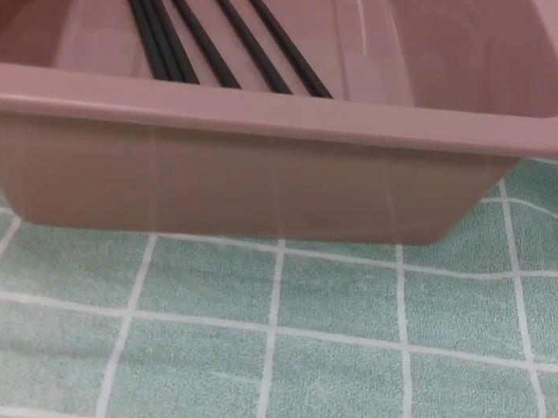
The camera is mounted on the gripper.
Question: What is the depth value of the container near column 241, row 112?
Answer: Approx. 0.191m.

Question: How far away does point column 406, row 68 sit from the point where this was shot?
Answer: Approx. 0.362m.

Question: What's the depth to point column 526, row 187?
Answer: Approx. 0.314m.

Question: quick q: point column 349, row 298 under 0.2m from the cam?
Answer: No.

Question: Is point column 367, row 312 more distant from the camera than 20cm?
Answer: Yes.

